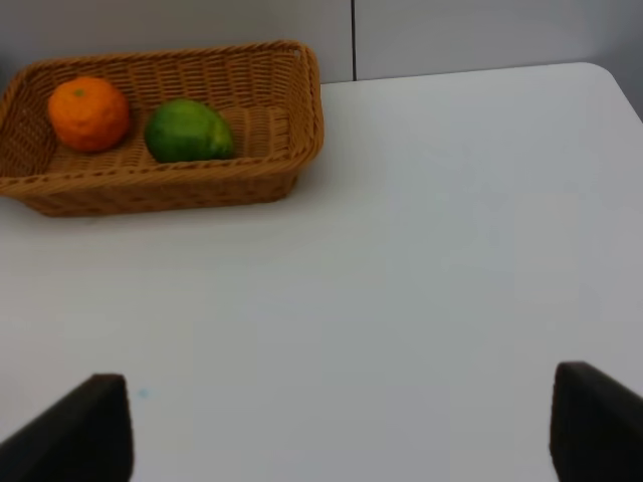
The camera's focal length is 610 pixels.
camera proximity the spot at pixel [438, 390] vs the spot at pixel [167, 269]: spot at pixel [438, 390]
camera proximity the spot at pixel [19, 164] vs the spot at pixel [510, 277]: spot at pixel [510, 277]
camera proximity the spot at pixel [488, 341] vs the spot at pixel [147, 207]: spot at pixel [488, 341]
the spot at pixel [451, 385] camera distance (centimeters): 42.2
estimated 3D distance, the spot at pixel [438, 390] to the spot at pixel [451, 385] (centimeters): 1.0
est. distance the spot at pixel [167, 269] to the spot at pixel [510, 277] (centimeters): 27.7
